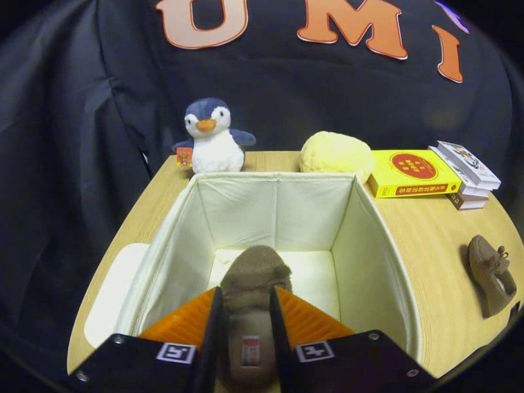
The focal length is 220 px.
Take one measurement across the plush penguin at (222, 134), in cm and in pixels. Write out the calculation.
Actual span ≈ 11.9 cm
Edge pixels: (192, 138), (246, 131)
Span in the image = √((246 - 192)² + (138 - 131)²) = 54 px
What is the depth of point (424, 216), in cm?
37.7
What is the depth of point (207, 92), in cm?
62.2
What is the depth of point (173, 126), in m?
0.76
